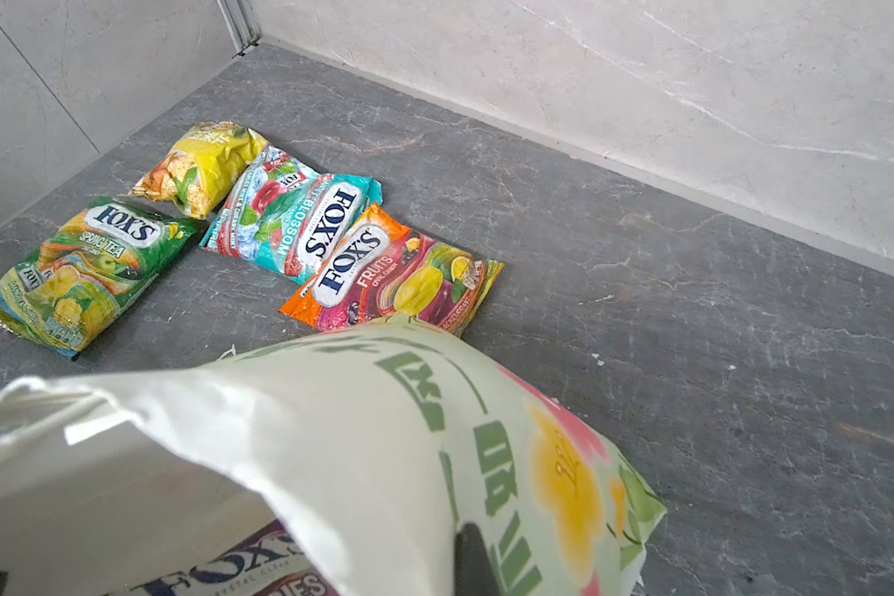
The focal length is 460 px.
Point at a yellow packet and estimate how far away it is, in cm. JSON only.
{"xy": [194, 176], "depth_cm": 46.9}
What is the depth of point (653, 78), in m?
0.443
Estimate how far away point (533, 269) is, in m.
0.440
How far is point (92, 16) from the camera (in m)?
0.583
